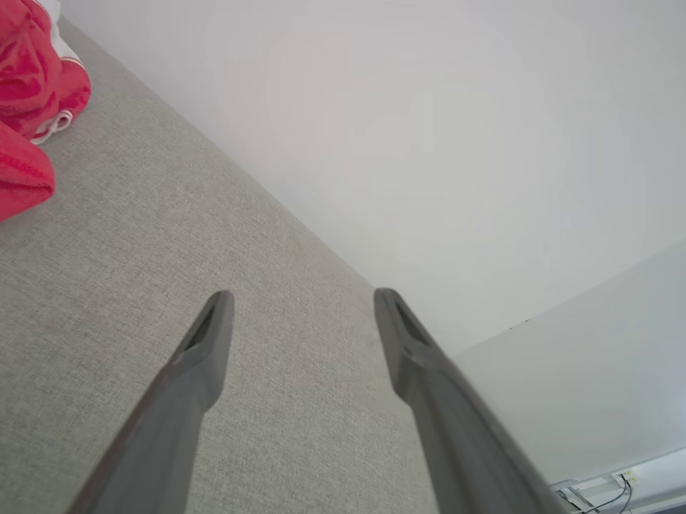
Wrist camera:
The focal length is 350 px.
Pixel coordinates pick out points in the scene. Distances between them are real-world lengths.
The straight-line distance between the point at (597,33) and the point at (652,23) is 7cm.
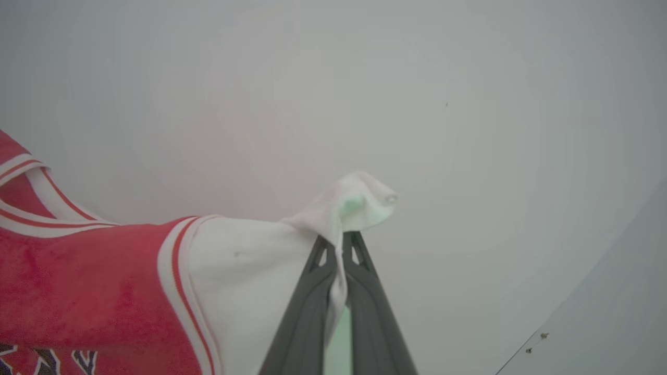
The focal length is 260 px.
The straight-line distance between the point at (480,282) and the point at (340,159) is 26cm.
